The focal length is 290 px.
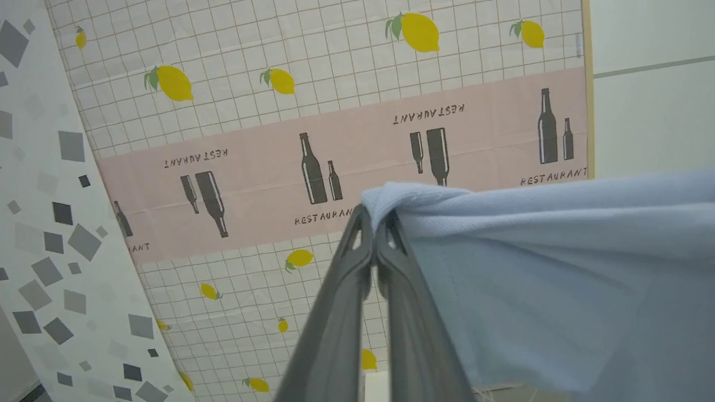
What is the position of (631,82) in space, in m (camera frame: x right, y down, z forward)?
(0.795, -0.343, 0.781)

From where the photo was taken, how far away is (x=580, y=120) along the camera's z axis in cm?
67.1

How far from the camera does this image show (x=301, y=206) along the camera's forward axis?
0.74m

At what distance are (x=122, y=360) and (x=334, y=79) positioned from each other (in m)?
1.07

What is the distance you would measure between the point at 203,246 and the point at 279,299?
0.823 feet

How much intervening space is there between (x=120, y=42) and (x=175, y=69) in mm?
141

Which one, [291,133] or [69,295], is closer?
[291,133]

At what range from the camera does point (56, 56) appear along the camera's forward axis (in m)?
0.65

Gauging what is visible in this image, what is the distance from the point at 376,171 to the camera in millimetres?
713

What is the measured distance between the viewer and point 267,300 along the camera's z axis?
0.82 m

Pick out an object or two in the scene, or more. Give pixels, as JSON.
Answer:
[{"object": "garment", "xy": [546, 255]}]

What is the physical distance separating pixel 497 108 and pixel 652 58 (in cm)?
54.8

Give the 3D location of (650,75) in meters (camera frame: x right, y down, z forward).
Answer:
(0.850, -0.363, 0.771)

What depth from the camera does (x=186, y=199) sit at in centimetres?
74.3

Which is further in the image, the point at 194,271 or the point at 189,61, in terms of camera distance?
the point at 194,271

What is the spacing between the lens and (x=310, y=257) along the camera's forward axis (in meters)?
0.78

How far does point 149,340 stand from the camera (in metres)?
0.87

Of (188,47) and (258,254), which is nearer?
(188,47)
